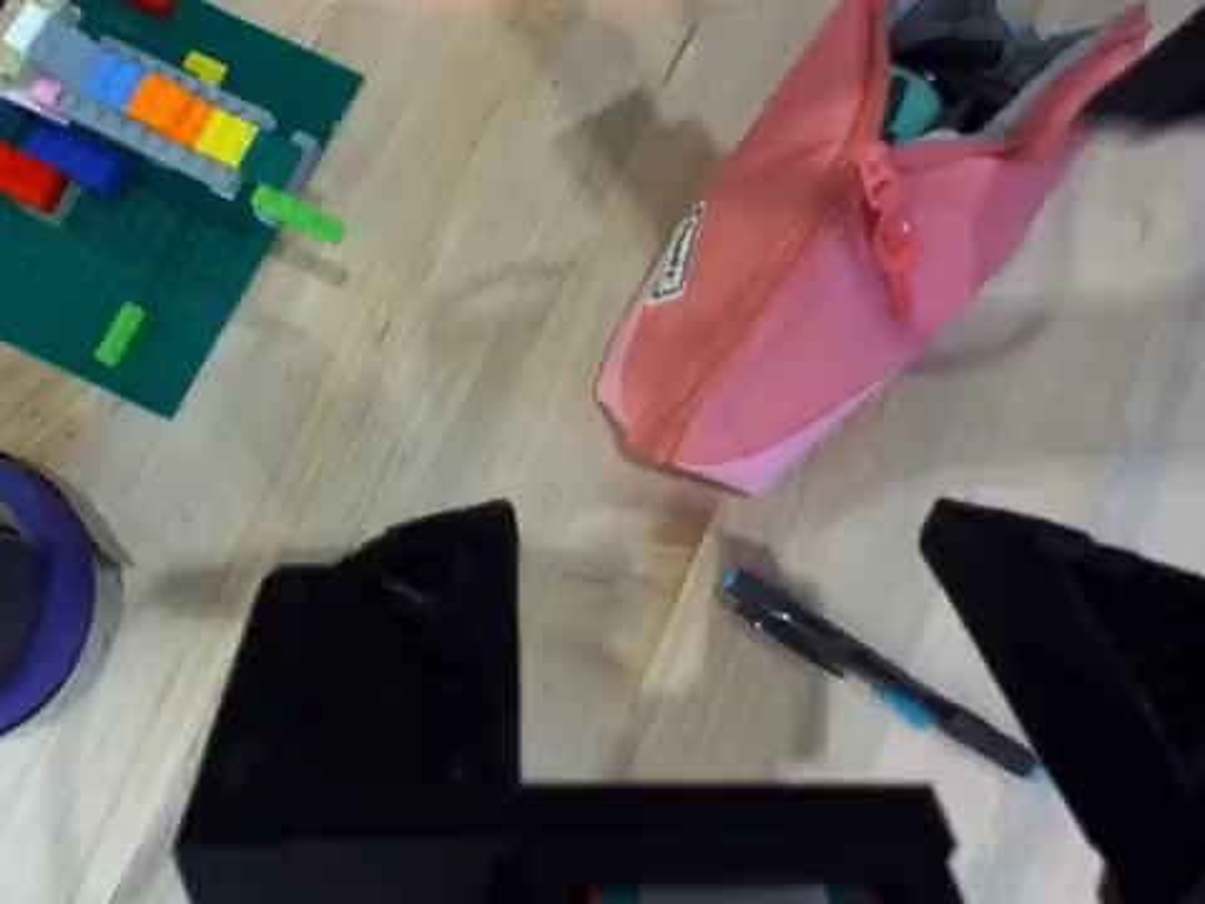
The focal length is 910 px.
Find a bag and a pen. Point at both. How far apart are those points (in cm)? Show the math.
Bag: pixel (842, 242), depth ~ 28.4 cm
Pen: pixel (804, 631), depth ~ 33.8 cm
Offset across the image ~ 13.1 cm
Depth offset = 33.8 - 28.4 = 5.4 cm
Total distance = sqrt(offset across the image**2 + depth offset**2) = sqrt(13.1**2 + 5.4**2) = 14.2 cm
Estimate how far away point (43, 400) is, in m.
0.344
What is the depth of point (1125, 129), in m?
0.397
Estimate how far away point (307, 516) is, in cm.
34.2
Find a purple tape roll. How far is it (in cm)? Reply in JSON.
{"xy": [46, 518], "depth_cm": 28.7}
